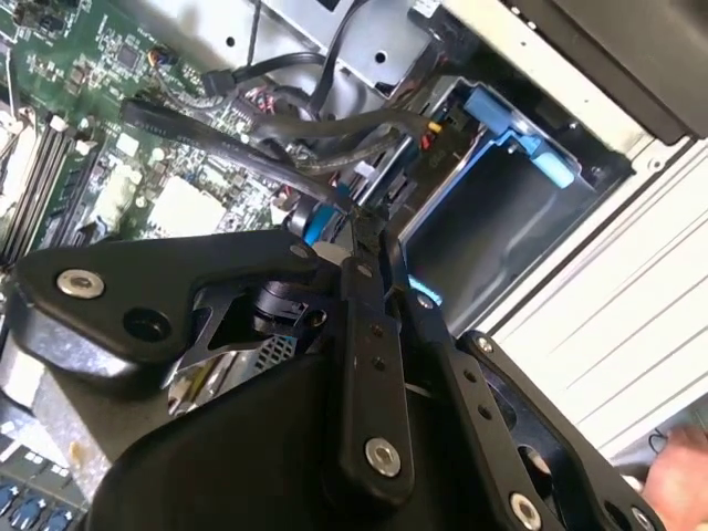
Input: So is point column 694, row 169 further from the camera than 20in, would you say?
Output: No.
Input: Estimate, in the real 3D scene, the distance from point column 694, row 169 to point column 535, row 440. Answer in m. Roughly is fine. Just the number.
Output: 0.31
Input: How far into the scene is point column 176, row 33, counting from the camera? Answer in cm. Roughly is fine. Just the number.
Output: 29
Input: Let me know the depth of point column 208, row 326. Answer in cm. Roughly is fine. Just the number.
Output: 9
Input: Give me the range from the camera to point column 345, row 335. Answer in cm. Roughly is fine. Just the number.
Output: 9
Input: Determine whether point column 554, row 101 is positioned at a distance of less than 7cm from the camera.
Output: No.
